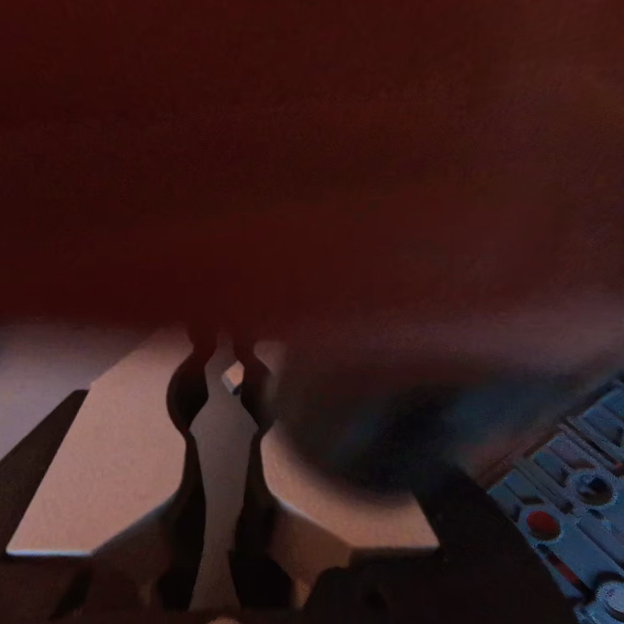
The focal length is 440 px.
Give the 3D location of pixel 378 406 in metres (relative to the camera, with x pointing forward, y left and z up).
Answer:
(0.061, -0.008, -0.013)

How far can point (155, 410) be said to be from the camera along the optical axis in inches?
3.29

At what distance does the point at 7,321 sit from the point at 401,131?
4.3 cm

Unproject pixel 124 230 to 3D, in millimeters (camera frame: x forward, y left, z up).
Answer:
(33, 15, 6)

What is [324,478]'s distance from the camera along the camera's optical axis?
7.5 cm

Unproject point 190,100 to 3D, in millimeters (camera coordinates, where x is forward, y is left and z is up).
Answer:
(30, 9, 14)

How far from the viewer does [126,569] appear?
0.060 m

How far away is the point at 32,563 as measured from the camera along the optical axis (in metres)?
0.054

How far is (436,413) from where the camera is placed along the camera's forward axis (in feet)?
0.235

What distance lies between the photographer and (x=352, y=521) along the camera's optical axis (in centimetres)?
6.8

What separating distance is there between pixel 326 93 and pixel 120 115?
1.4 centimetres

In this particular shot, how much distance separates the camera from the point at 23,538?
5.7 centimetres

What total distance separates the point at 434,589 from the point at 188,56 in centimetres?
6.7

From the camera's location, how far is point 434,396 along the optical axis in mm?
72

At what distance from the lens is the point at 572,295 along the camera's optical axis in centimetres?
4.1

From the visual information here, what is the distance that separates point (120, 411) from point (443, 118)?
7.5 centimetres
